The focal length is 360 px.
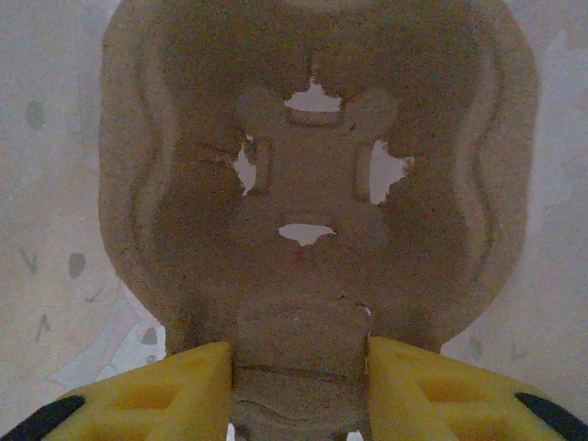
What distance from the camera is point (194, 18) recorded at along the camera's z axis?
0.261 feet

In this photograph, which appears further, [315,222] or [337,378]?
[315,222]

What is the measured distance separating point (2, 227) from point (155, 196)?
6.16 inches

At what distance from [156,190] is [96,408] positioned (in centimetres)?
4.5

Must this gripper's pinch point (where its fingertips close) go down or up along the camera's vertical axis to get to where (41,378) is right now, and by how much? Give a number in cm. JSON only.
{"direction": "down", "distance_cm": 6.0}

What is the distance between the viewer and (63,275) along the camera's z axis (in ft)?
0.636

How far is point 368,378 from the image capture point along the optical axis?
88mm

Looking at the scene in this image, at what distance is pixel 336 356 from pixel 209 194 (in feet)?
0.178

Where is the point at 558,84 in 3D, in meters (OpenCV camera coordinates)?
(0.120, -0.063, 0.163)

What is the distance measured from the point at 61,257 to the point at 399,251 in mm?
178

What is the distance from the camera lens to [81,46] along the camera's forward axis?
0.501 feet

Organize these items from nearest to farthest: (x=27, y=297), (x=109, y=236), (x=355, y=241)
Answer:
(x=109, y=236) → (x=355, y=241) → (x=27, y=297)

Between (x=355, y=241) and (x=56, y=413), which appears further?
(x=355, y=241)

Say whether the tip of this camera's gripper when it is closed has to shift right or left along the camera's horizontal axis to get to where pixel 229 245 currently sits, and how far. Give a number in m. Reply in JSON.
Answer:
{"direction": "left", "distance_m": 0.020}

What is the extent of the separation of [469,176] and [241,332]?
0.065 metres

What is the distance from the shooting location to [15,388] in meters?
0.216

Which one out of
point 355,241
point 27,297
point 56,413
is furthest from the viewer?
point 27,297

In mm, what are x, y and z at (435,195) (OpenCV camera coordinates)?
(36, -7, 92)

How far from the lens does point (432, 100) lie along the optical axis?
0.090 metres

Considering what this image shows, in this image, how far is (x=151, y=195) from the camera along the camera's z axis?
0.269ft

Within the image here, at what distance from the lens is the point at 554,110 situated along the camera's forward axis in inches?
6.57

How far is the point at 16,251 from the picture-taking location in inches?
7.41

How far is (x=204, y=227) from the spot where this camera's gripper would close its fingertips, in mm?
43

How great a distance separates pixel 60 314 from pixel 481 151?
0.740 ft

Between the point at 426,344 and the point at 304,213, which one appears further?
the point at 304,213

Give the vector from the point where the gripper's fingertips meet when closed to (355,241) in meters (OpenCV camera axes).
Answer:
(0.017, -0.029, 0.015)

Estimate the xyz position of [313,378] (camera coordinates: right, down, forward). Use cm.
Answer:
(0.4, 3.8, 8.6)
